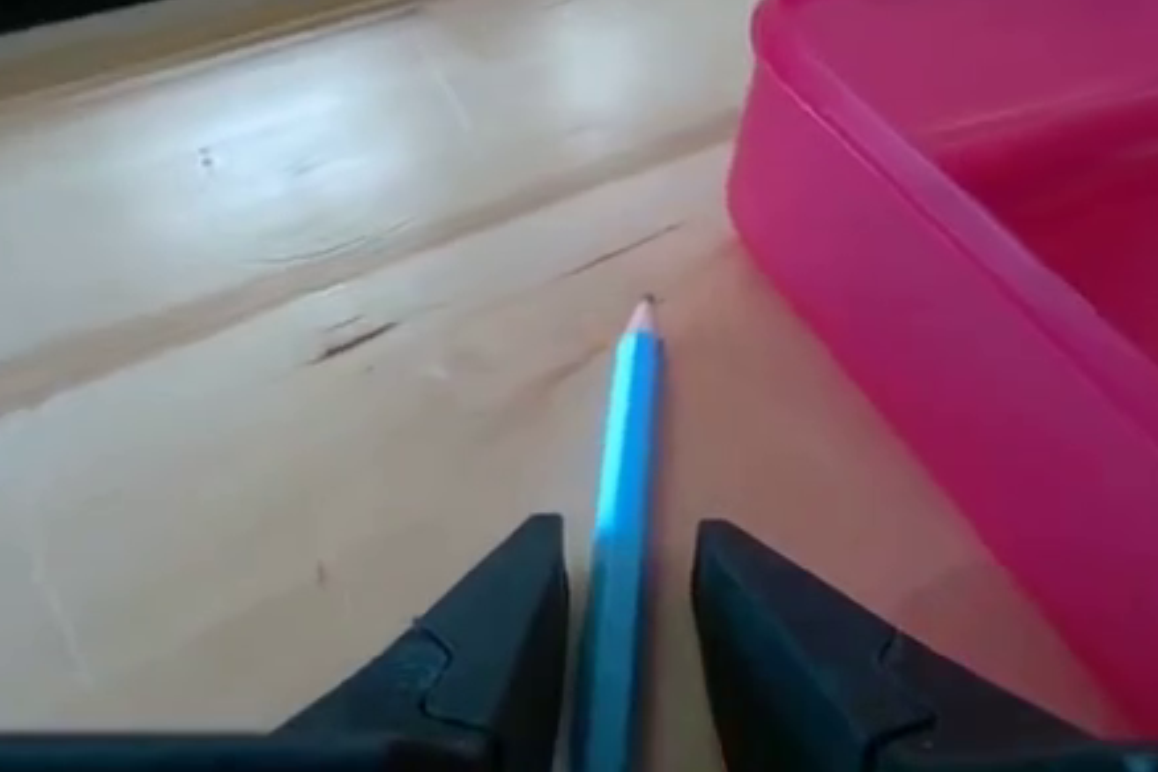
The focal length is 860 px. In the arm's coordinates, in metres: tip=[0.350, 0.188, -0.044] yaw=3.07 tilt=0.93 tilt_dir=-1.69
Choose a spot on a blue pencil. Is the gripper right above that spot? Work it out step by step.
Blue pencil: at (622, 466)
Where the gripper would land: (637, 569)
Error right in the picture ≈ -0.001 m
Error up in the picture ≈ 0.014 m
Picture right, in the arm's axes = (cos(yaw), sin(yaw)) = (cos(3.07), sin(3.07)) = (-0.997, 0.072)
Picture up, in the arm's axes = (-sin(yaw), cos(yaw)) = (-0.072, -0.997)
Move = error right × picture right + error up × picture up = -0.001 × (-0.997, 0.072) + 0.014 × (-0.072, -0.997) = (0.000, -0.014) m
Target = tip + move = (0.350, 0.188) + (0.000, -0.014) = (0.350, 0.174) m
Length of the move = √(0.000² + (-0.014)²) = 0.014 m
Lined up (within 0.02 m)? 0.014 < 0.02, so yes
